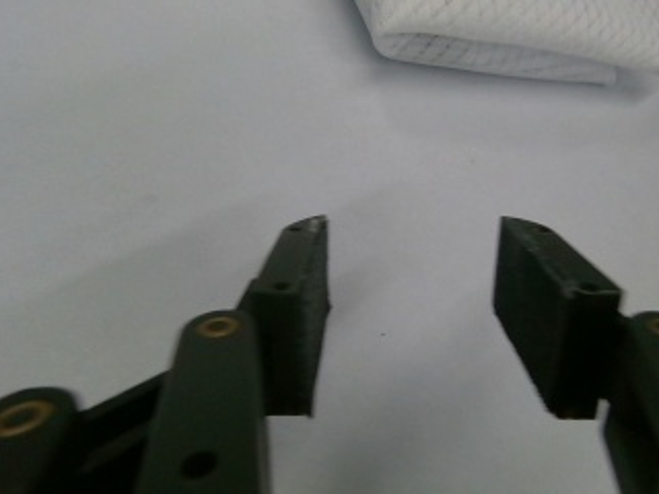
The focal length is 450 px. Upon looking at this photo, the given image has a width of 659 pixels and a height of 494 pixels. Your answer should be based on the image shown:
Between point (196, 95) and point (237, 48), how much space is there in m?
0.026

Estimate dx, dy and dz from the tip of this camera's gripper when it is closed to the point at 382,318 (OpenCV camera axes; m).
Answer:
(-0.004, 0.015, 0.025)

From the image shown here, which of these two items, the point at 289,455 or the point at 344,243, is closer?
the point at 289,455

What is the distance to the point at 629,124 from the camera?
0.626 ft

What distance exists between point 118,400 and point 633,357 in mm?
79

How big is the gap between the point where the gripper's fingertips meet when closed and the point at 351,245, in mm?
35

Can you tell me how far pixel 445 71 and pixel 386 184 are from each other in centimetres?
6.2

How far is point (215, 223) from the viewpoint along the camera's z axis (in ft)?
0.452

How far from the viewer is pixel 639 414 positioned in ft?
0.204

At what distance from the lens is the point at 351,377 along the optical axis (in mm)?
128

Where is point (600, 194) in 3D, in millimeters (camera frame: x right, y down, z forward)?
(110, -21, 172)

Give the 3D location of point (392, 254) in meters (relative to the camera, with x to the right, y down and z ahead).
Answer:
(0.021, 0.002, 0.144)

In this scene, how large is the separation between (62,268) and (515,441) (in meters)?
0.138

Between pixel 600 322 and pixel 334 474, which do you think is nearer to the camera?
pixel 600 322

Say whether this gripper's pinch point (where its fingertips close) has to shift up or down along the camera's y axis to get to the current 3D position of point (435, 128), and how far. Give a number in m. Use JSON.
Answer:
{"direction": "up", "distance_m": 0.051}

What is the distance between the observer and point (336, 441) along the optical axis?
12.1 cm

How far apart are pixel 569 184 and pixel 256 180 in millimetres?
122

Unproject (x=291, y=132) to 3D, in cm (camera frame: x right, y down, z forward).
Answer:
(-1.3, -3.9, 15.4)

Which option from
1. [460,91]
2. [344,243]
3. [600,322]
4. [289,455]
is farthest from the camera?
[460,91]

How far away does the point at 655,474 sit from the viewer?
5.8cm

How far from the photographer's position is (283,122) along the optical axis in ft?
0.509

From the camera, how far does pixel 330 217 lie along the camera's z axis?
14.5 centimetres

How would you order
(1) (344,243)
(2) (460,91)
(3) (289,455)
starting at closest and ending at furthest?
(3) (289,455) < (1) (344,243) < (2) (460,91)

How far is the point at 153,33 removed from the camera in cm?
15.8

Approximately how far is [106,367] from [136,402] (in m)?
0.055

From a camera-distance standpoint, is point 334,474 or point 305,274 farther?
point 334,474

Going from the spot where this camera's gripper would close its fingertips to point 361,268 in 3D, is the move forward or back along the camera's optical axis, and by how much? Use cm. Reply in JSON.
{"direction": "forward", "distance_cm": 2.9}
